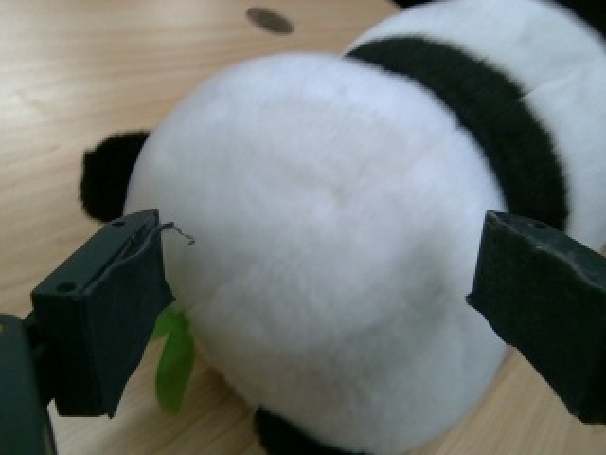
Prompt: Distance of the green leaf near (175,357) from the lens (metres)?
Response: Its depth is about 0.161 m.

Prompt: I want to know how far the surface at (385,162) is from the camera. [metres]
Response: Close to 0.119 m.

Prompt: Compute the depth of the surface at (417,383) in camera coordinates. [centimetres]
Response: Approximately 12.0 cm.

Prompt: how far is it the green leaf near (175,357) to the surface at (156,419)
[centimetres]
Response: Straight line: 2.3 cm.

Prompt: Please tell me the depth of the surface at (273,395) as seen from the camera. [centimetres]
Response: 12.1 cm, roughly.

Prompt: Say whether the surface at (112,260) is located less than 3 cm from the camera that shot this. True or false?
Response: False

